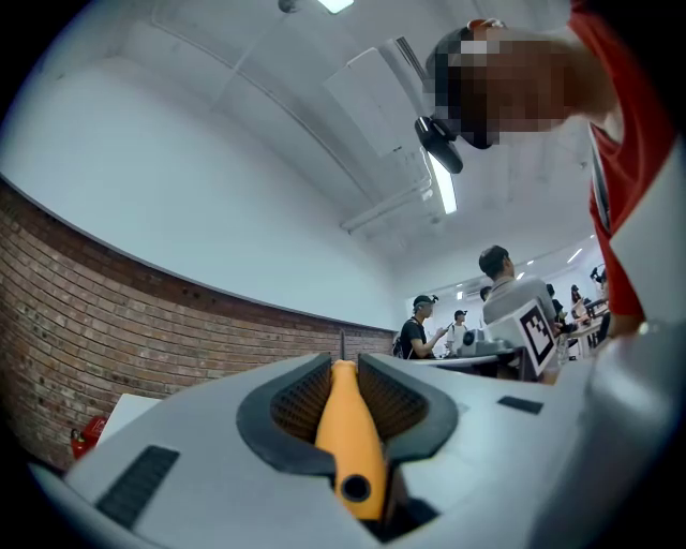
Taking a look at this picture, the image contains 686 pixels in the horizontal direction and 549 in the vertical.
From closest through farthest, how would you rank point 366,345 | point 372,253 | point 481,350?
point 481,350 → point 366,345 → point 372,253

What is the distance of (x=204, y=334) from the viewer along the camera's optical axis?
0.82 meters

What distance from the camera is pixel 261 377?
6.4 cm

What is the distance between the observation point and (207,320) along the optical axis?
860mm

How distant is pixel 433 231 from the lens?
10.343 feet

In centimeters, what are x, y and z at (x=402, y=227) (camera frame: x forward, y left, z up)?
(309.8, -120.3, 95.3)

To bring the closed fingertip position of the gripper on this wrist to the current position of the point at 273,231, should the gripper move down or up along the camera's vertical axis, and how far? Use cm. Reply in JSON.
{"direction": "up", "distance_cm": 45.1}

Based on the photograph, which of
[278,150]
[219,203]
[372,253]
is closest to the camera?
[219,203]

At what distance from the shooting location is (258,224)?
126.0 centimetres

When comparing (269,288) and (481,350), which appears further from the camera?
(269,288)

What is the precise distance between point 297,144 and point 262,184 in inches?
31.69

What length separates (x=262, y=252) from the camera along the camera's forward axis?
122.1 cm

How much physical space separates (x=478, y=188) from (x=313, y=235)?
299.2 centimetres

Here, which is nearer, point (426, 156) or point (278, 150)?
point (426, 156)

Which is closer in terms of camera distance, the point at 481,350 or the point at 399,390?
the point at 399,390

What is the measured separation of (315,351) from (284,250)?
1029 millimetres

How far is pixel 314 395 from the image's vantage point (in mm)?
78

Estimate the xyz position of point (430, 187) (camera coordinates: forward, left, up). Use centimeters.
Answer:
(182.7, -114.7, 115.5)

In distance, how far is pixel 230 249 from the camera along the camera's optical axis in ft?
3.32

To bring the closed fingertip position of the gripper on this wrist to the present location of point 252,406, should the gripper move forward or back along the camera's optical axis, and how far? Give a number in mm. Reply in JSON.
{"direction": "back", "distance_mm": 66}

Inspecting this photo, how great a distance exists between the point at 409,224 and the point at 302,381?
3.42m

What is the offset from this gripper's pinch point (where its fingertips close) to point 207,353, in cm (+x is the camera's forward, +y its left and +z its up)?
(68.2, 86.8, -44.5)

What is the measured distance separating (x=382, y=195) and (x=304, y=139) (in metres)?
1.49

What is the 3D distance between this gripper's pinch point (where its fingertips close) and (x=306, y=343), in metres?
1.53

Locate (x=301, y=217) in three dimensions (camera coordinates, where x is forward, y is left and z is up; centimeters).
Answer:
(174.6, 46.6, 65.5)

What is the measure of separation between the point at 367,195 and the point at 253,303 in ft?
7.08

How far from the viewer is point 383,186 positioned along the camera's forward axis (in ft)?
7.79
